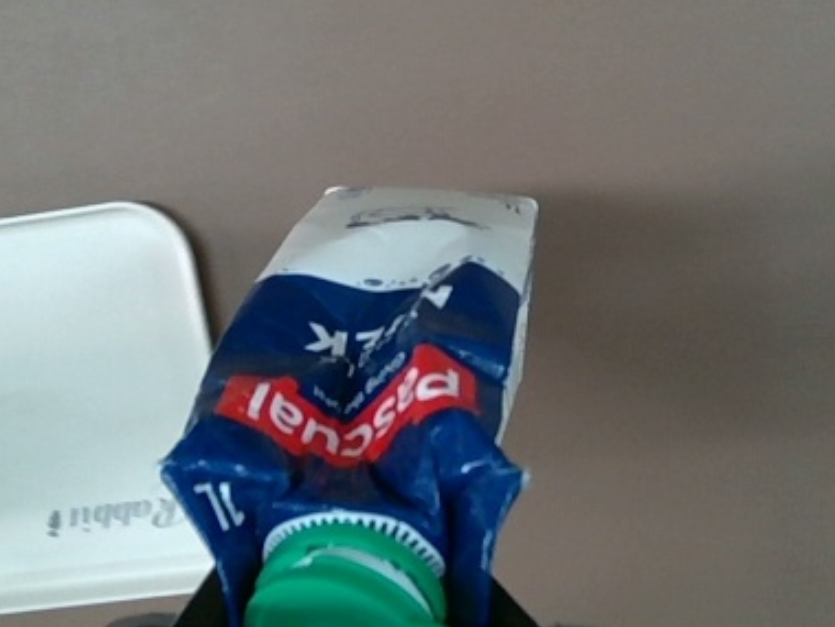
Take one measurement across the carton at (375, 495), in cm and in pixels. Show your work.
Physical size ≈ 5.1 cm
Edge pixels: (167, 485), (514, 503)
Size in the image = √((514 − 167)² + (503 − 485)²) = 347 px
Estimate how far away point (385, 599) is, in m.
0.112
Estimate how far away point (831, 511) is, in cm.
46.3
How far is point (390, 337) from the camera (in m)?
0.160
